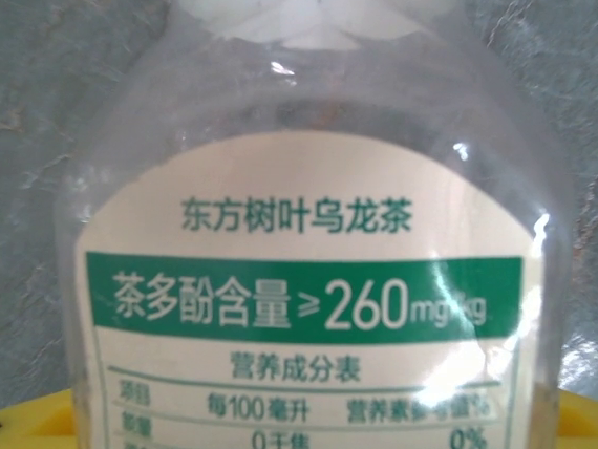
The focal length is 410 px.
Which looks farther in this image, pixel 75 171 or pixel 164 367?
pixel 75 171

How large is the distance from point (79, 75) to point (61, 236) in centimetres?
5.6

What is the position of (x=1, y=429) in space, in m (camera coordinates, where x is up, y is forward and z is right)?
(-0.031, 0.063, -0.045)

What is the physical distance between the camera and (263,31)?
138 millimetres

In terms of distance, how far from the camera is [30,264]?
0.148 meters

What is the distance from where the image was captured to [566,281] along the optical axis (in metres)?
0.140

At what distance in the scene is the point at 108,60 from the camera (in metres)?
0.141

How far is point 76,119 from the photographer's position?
143mm

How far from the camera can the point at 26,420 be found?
0.065 m

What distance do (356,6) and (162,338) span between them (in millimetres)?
126

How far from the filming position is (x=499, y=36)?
0.444 ft

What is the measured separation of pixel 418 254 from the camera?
52mm

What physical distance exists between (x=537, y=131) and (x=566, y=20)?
3.7cm

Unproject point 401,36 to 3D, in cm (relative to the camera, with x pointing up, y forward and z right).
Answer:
(6.3, 13.7, 3.4)

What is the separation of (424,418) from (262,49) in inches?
4.86

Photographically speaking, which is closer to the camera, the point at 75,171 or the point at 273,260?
the point at 273,260

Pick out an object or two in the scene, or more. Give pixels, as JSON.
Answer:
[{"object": "clear plastic bottle", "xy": [313, 236]}]
